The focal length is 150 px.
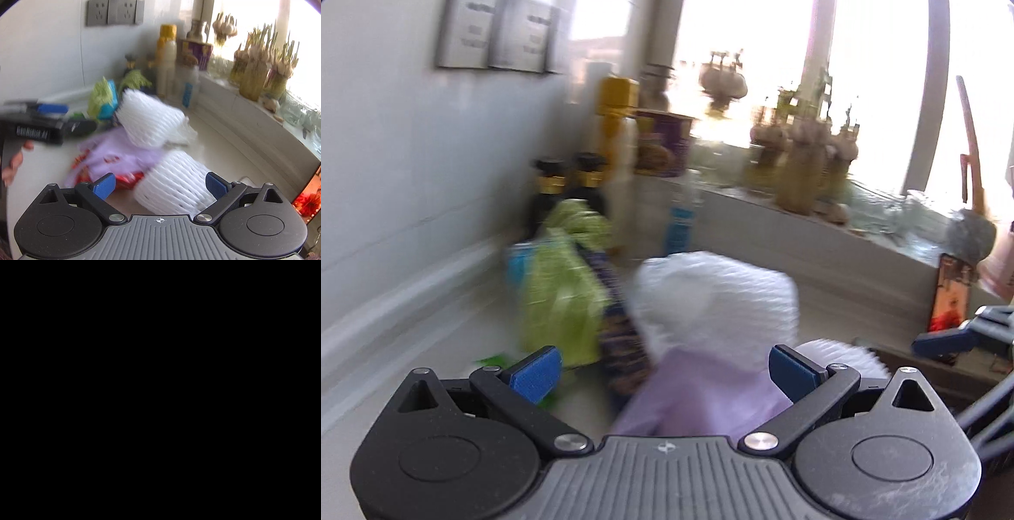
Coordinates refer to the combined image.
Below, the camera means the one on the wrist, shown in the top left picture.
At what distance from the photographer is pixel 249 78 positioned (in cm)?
30.5

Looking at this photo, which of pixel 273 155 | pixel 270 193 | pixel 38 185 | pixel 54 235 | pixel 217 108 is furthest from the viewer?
pixel 217 108

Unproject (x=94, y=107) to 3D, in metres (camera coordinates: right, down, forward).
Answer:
(-0.145, -0.063, 0.292)

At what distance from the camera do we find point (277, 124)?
26.1cm

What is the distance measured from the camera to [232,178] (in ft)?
0.901

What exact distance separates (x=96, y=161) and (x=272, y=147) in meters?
0.361

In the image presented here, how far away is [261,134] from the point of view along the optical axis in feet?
0.986

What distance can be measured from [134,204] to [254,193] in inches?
7.49

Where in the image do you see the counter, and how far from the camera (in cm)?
(230, 152), 33.1 cm

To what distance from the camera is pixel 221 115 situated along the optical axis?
0.382 meters

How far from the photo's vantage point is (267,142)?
0.288 metres

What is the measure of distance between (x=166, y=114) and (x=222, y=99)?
22.0cm

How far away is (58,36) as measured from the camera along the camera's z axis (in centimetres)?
25.6

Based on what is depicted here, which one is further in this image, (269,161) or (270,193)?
(269,161)

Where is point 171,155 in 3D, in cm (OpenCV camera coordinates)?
(1.3, 2.6, 20.8)

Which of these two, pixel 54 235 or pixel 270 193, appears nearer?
pixel 54 235

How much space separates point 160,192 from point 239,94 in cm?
31.5

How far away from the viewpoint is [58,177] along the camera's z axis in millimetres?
229
